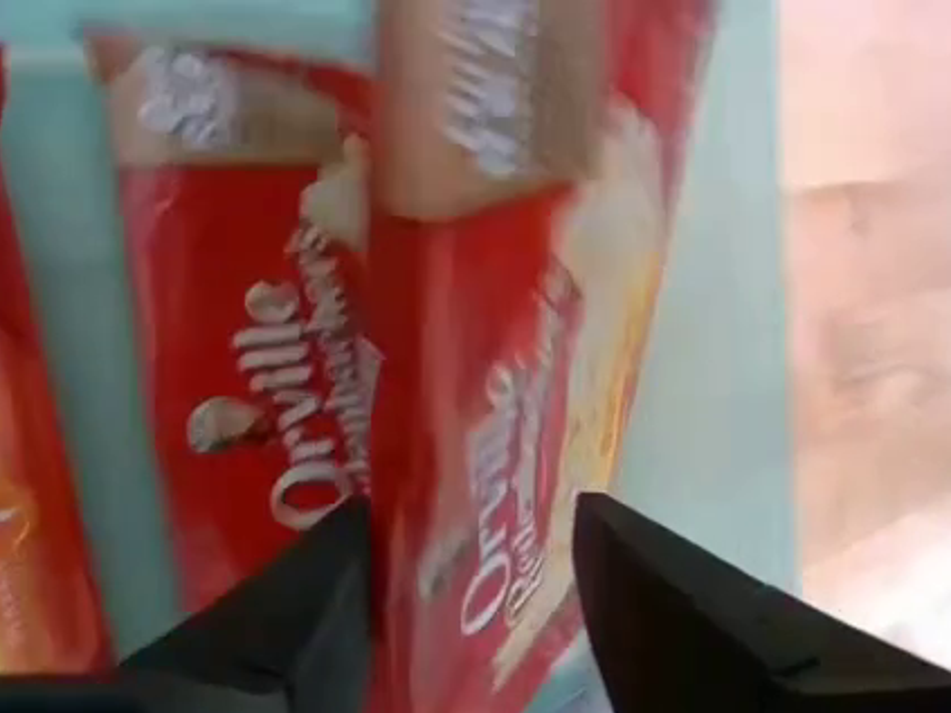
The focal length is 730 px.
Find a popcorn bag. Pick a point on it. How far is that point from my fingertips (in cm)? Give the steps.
Where the fingertips would meet: pixel (480, 539), depth ≈ 11.0 cm
Popcorn bag: pixel (234, 120), depth ≈ 14.1 cm
Forward = object depth − fingertip depth = 14.1 − 11.0 = 3.1 cm
Right of the fingertips ≈ -4.5 cm
Down from the fingertips ≈ -7.6 cm
Total distance = √(forward² + right² + down²) = √(3.1² + (-4.5)² + (-7.6)²) = 9.4 cm
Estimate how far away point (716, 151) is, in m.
0.23
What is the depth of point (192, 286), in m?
0.14
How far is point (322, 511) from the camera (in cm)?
16.0
